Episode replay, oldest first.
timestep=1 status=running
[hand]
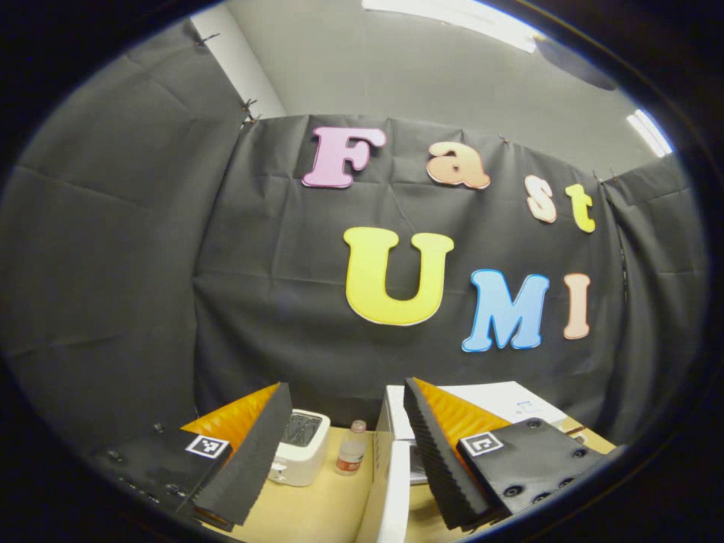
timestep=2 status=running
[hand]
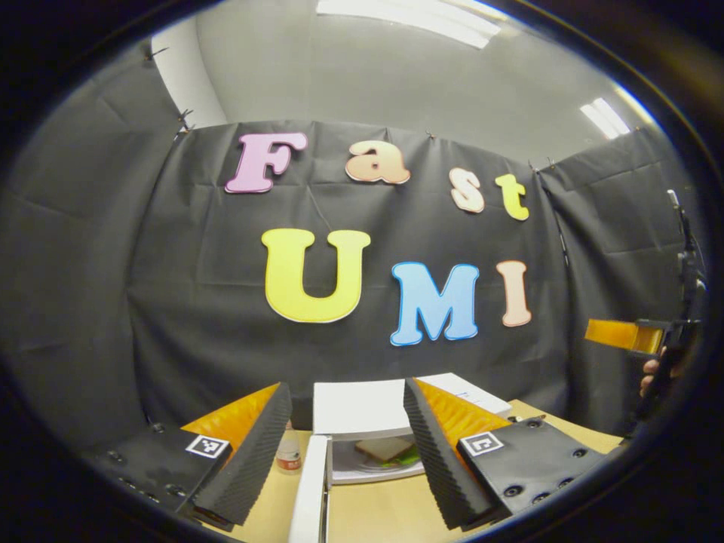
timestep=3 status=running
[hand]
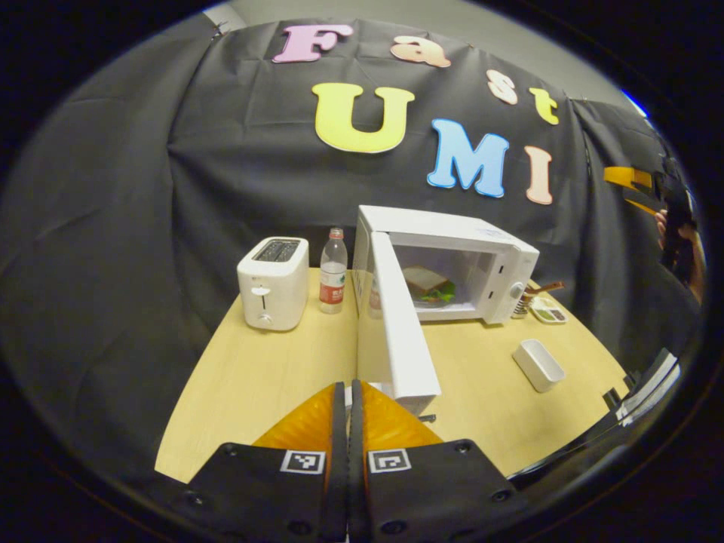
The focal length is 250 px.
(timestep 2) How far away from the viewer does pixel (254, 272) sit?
around 27.5 inches

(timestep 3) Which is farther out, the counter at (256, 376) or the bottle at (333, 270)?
the bottle

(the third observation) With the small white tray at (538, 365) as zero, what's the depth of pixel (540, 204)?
around 18.1 inches

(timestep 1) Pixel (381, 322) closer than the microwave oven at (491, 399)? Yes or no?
no

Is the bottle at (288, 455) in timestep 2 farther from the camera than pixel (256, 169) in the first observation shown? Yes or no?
no

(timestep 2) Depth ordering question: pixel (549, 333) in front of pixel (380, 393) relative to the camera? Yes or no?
no

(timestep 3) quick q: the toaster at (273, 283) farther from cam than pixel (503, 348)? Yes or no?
no

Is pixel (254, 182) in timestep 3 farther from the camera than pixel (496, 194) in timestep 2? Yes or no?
no

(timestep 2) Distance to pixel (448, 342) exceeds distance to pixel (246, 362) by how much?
around 6.6 inches

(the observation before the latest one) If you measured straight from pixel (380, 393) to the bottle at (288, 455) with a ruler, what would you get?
around 11.9 inches

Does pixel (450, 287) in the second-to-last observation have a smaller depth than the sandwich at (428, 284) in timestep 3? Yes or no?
no

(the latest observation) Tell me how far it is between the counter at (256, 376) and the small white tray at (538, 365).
around 24.2 inches

